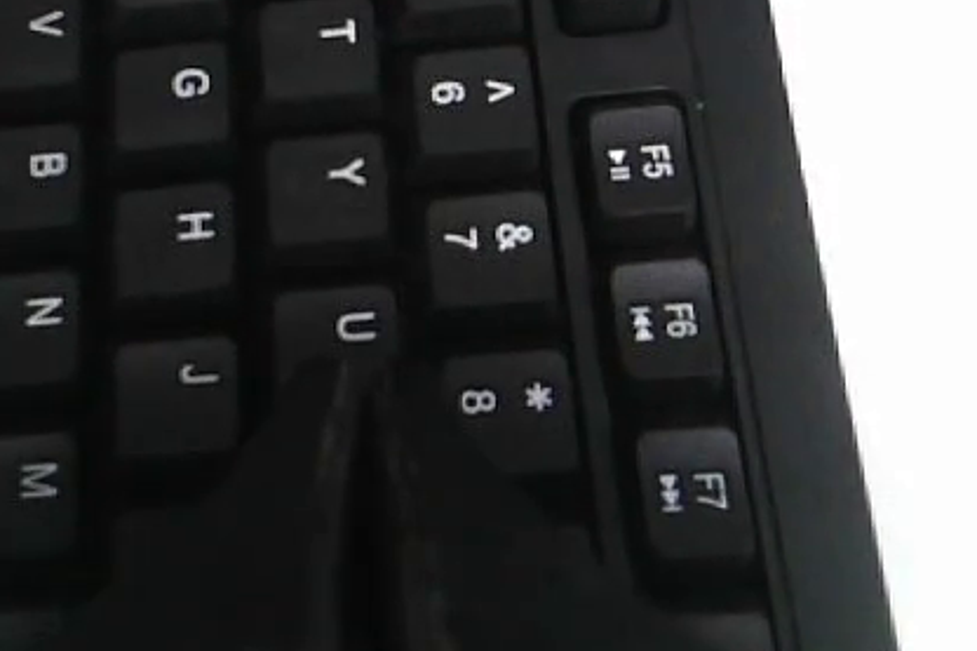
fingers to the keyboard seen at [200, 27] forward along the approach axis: 1.8 inches
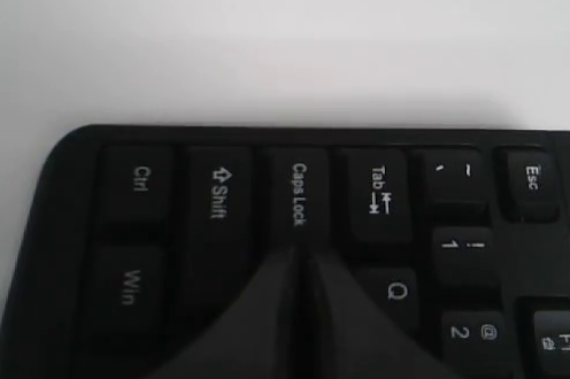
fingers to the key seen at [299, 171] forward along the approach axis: 1.0 inches
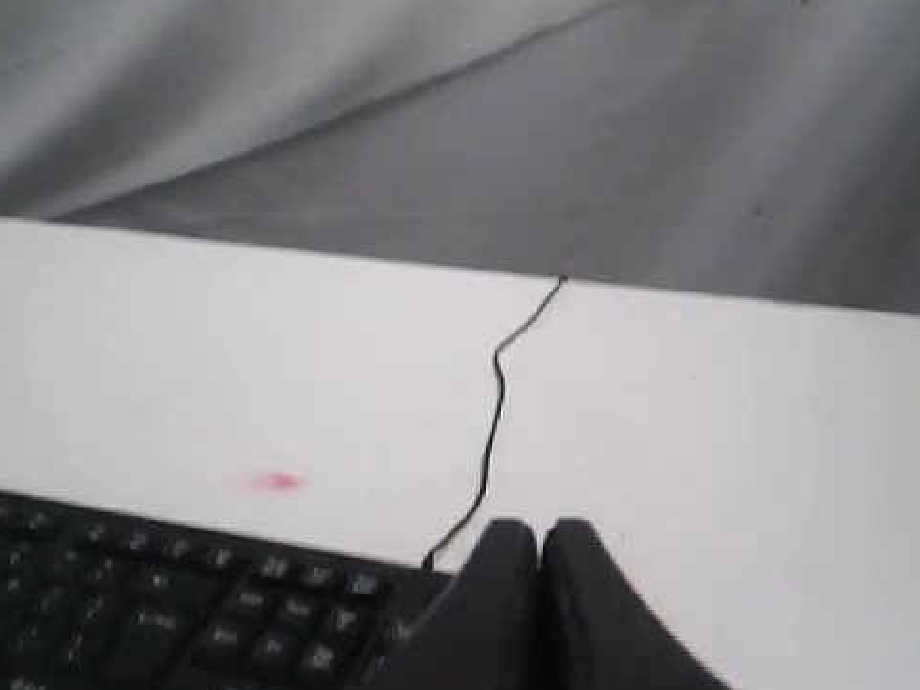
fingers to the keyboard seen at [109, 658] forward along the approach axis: 7.0 inches
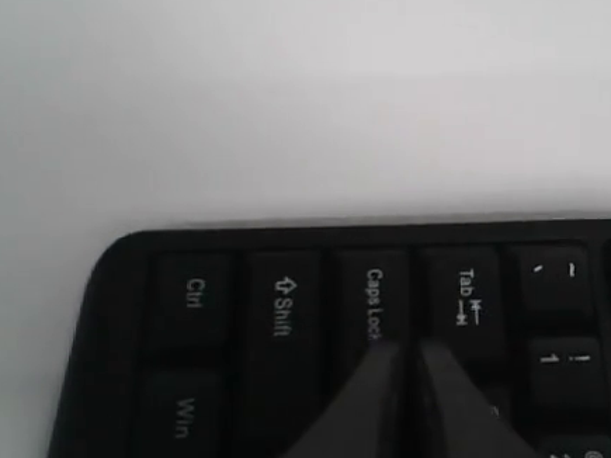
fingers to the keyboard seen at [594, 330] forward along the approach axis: 1.0 inches
